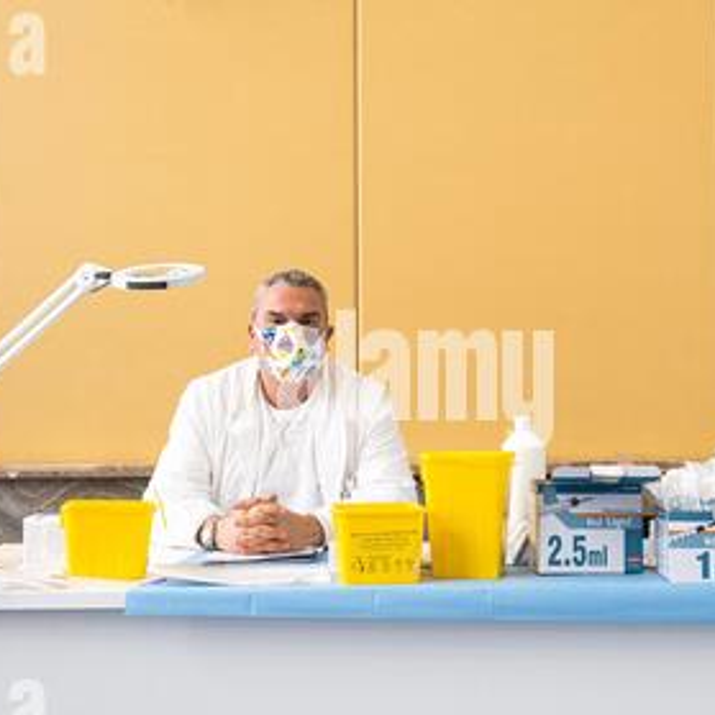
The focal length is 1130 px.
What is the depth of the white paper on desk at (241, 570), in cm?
188.1
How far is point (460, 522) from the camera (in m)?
1.787
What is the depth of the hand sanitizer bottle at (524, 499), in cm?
196.2
